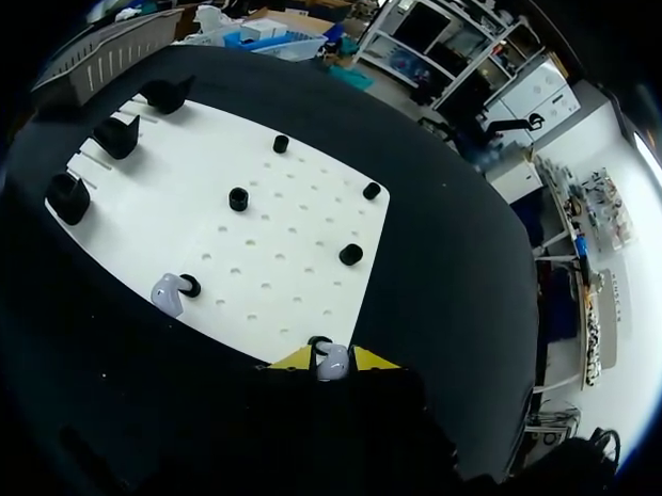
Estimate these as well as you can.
[INFO] camera range to the spot at x=421, y=234: 20 cm
[INFO] camera-to-spot at x=420, y=112 distance: 209 cm
[INFO] the spot at x=389, y=306 range from camera: 16 cm
